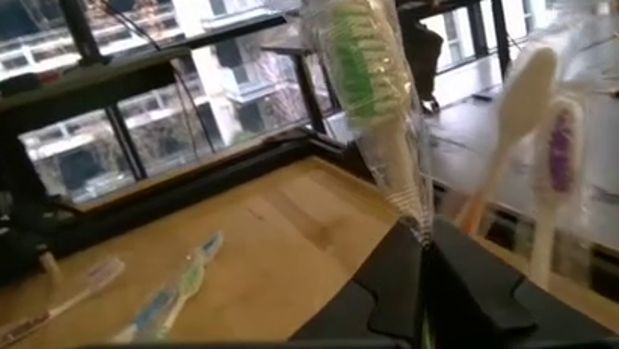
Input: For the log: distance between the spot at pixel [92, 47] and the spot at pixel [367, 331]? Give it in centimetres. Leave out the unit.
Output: 145.7
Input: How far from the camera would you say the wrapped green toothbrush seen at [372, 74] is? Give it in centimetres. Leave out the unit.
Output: 10.1
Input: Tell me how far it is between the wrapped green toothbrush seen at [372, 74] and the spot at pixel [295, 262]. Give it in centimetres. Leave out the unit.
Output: 32.0
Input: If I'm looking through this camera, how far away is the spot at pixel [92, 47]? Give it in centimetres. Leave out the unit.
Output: 135.3
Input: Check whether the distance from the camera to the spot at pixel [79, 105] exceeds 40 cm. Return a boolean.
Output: true
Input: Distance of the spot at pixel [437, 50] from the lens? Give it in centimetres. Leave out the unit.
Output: 273.3
